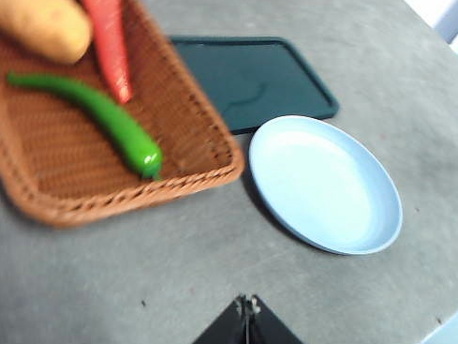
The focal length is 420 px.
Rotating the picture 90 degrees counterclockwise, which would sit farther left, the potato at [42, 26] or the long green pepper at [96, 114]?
the potato
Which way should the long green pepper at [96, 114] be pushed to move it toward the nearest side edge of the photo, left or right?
left
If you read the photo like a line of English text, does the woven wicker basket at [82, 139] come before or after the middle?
before
